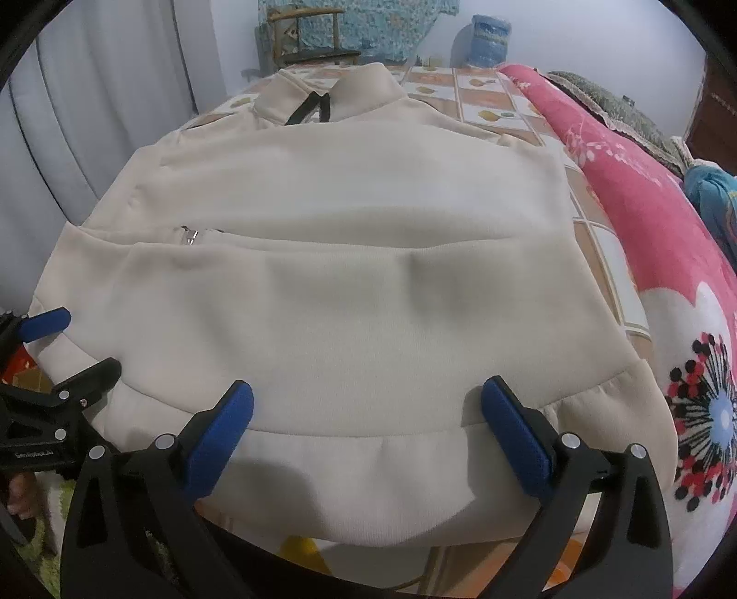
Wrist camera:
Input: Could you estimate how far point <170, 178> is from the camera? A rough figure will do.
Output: 20cm
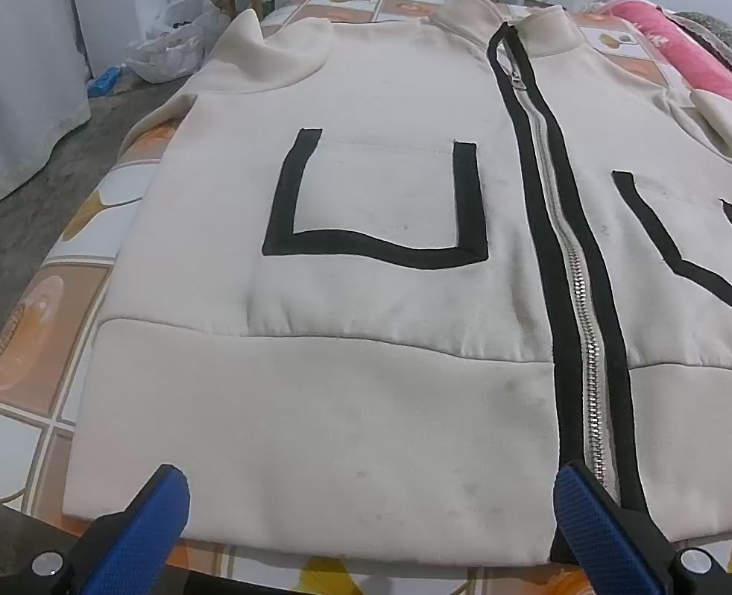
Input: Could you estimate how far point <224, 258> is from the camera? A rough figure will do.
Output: 23cm
